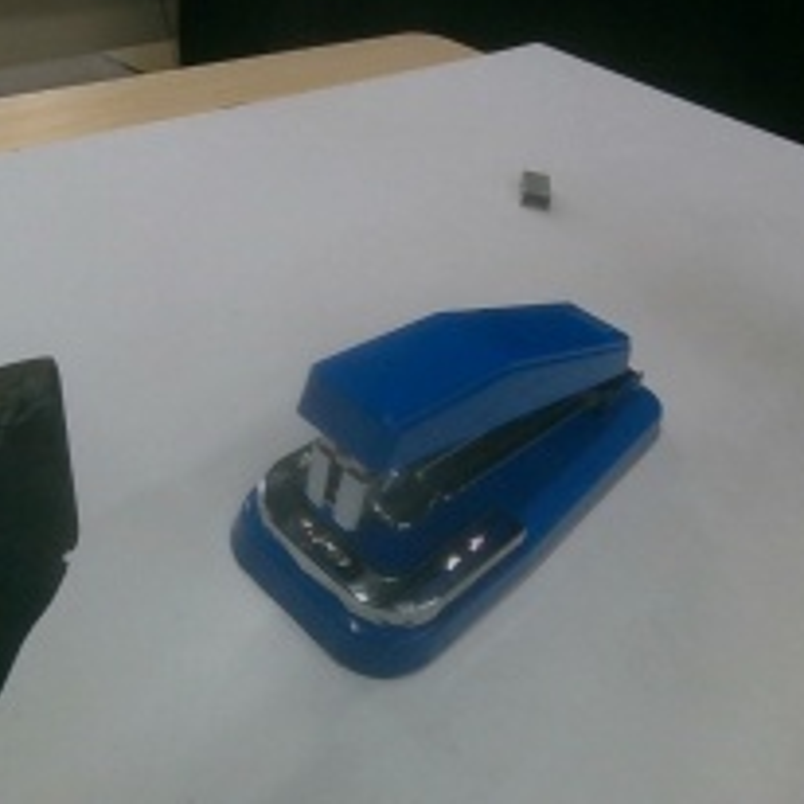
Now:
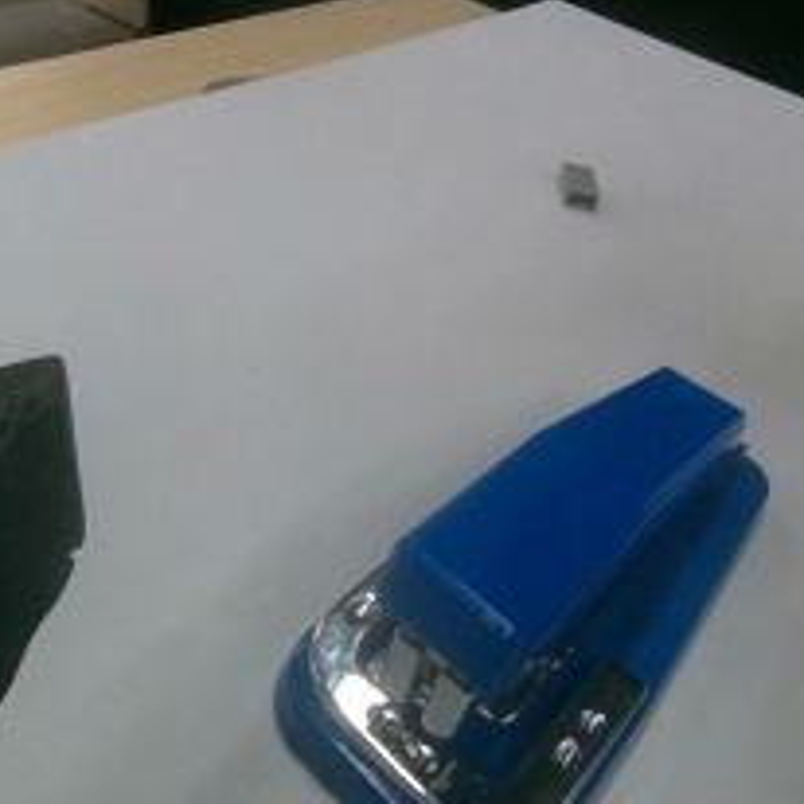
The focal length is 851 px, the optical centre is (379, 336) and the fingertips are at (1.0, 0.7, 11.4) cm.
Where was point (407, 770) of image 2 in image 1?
[322, 560]
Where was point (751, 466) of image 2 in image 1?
[647, 394]
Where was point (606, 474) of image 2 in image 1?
[484, 343]
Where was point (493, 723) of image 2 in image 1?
[390, 524]
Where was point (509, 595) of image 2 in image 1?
[390, 398]
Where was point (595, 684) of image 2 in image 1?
[484, 523]
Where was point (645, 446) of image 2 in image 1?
[525, 336]
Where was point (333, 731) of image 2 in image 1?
[269, 540]
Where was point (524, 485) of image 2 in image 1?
[417, 341]
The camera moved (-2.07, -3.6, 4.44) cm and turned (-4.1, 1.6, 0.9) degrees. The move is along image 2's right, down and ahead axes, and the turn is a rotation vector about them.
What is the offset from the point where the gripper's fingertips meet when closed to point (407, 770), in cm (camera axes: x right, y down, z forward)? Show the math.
Same point in image 1: (322, 560)
Lens distortion: small
Corrected for the turn = (322, 560) rotated by (4.1, -1.6, -0.9) degrees = (302, 497)
Disparity in y = 497 - 770 = -273 px
Pixels from centre = 497 - 336 = 161 px
Depth = (focal length * move down - pixels from centre * move ahead) / disparity = (851 * (-3.6) - 161 * 4.44) / (-273) = (-3063.6 - 714.84) / (-273) = -3778.44 / (-273) = 13.8 cm
Right of the camera = (x - centre x) * depth / focal length = (407 - 379) * 13.8 / 851 = 0.5 cm
Down from the camera = (y - centre y) * depth / focal length = (770 - 336) * 13.8 / 851 = 7.0 cm
Offset = (right, down, depth) - fingertips = (0.5, 7.0, 13.8) - (1.0, 0.7, 11.4) = (-0.5, 6.3, 2.4) cm
Would closing now pinch that exact spot? no
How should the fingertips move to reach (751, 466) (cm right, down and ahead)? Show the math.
Same point in image 1: (647, 394)
Lens distortion: small
Corrected for the turn = (647, 394) rotated by (4.1, -1.6, -0.9) degrees = (621, 329)
Disparity in y = 329 - 466 = -137 px
Pixels from centre = 329 - 336 = -7 px
Depth = (focal length * move down - pixels from centre * move ahead) / disparity = (851 * (-3.6) - (-7) * 4.44) / (-137) = (-3063.6 - (-31.08)) / (-137) = -3032.52 / (-137) = 22.1 cm
Right of the camera = (x - centre x) * depth / focal length = (751 - 379) * 22.1 / 851 = 9.7 cm
Down from the camera = (y - centre y) * depth / focal length = (466 - 336) * 22.1 / 851 = 3.4 cm
Offset = (right, down, depth) - fingertips = (9.7, 3.4, 22.1) - (1.0, 0.7, 11.4) = (8.7, 2.7, 10.7) cm
Would closing now pinch that exact spot? no
